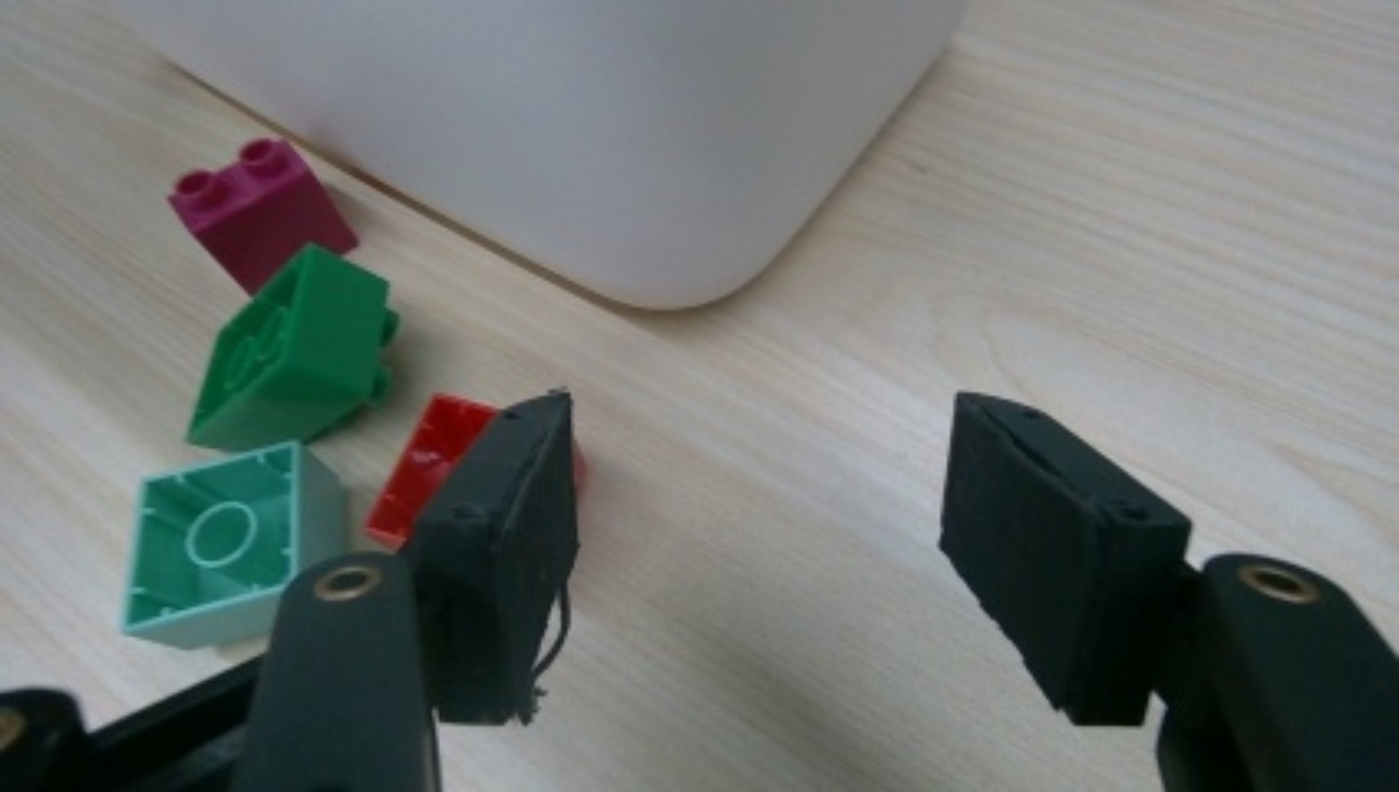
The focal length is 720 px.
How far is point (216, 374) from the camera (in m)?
0.17
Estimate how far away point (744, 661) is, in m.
0.14
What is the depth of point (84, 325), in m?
0.19
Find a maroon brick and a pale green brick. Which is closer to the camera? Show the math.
Maroon brick: pixel (259, 206), depth ≈ 17.6 cm
Pale green brick: pixel (222, 539), depth ≈ 14.2 cm
Compare the depths: 14.2 < 17.6
Answer: pale green brick
